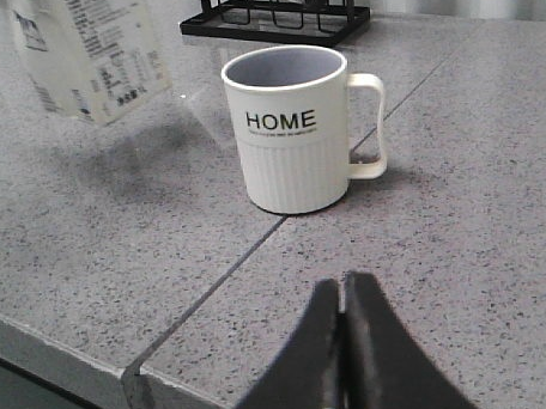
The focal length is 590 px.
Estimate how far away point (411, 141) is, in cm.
48.5
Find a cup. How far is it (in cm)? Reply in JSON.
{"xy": [287, 91], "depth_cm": 35.5}
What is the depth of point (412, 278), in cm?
34.3
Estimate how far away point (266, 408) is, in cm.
7.1
